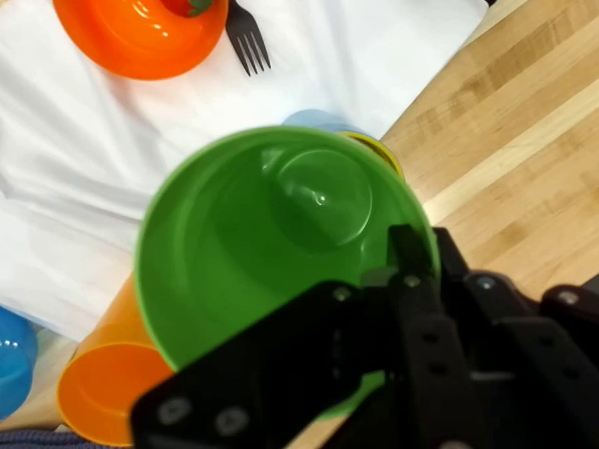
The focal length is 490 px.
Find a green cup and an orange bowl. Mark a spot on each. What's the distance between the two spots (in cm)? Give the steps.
Green cup: at (273, 211), depth: about 24.0 cm
Orange bowl: at (120, 7), depth: about 37.4 cm
Offset in the image plane: about 20.6 cm
Depth offset = 37.4 - 24.0 = 13.4 cm
Distance = sqrt(offset in the image plane^2 + depth offset^2) = sqrt(20.6^2 + 13.4^2) = 24.6 cm
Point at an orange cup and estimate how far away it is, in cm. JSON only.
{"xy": [117, 366], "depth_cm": 37.2}
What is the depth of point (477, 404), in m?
0.077
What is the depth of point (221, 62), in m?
0.406
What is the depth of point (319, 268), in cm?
24.3
